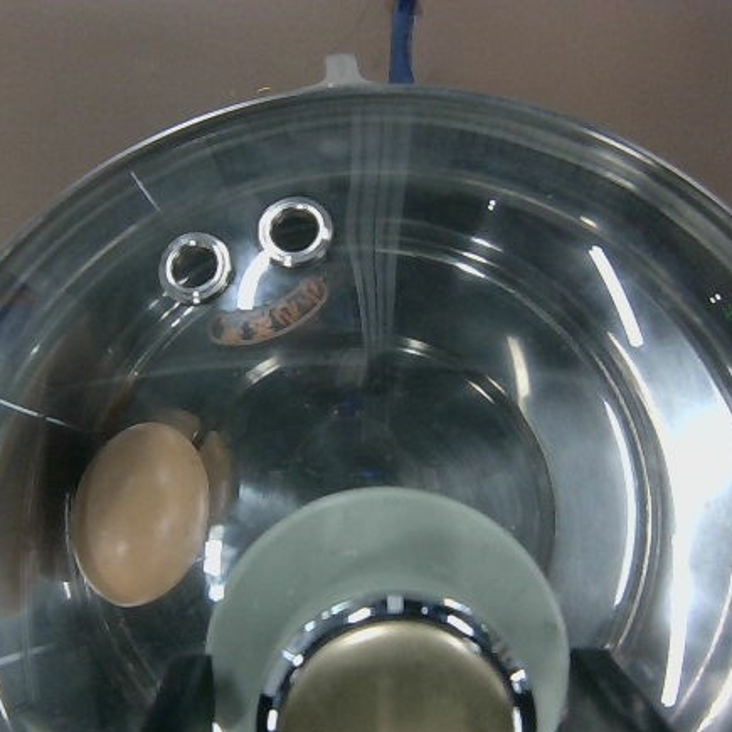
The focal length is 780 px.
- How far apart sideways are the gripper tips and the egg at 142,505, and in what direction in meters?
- Left by 0.070 m
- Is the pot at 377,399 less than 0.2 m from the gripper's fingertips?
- Yes
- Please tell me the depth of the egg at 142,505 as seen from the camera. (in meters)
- 0.242 m
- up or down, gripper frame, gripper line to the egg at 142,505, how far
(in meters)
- Up by 0.017 m
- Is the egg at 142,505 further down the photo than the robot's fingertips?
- No
